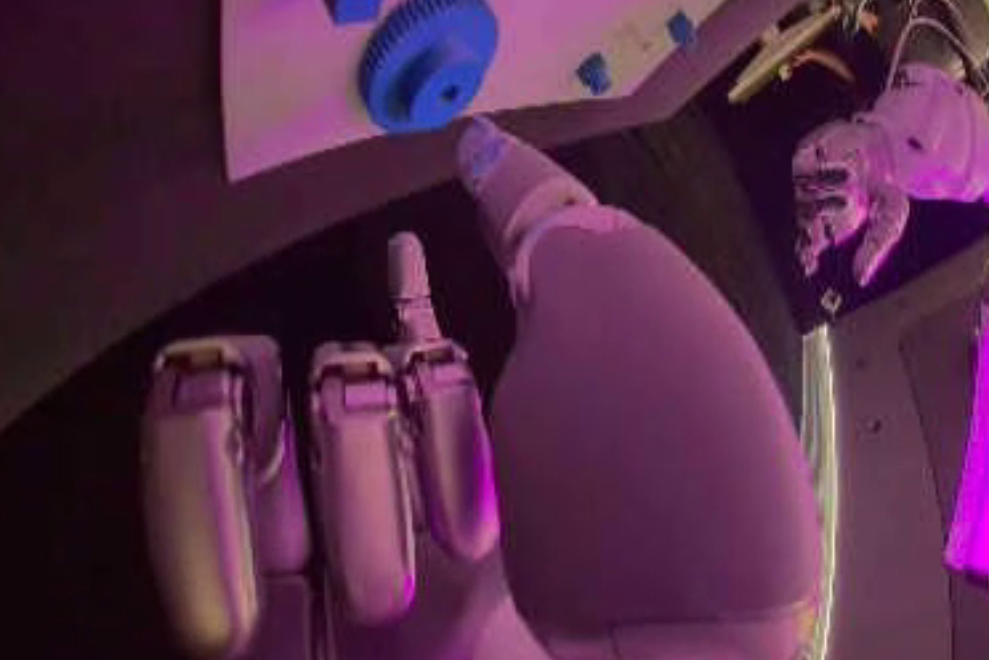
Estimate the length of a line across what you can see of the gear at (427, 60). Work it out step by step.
True span ≈ 5.6 cm
Edges: (370, 118), (485, 3)
Span in pixels = √((485 − 370)² + (118 − 3)²) = 163 px
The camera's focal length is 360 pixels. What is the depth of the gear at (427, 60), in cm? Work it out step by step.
Distance = focal length × true span ÷ span in pixels = 360 × 5.6 ÷ 163 = 12.4 cm
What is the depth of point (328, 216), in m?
0.206
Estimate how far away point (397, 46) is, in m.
0.107
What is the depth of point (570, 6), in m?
0.163
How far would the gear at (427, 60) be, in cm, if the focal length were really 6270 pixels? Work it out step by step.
Distance = focal length × true span ÷ span in pixels = 6270 × 5.6 ÷ 163 = 215.4 cm
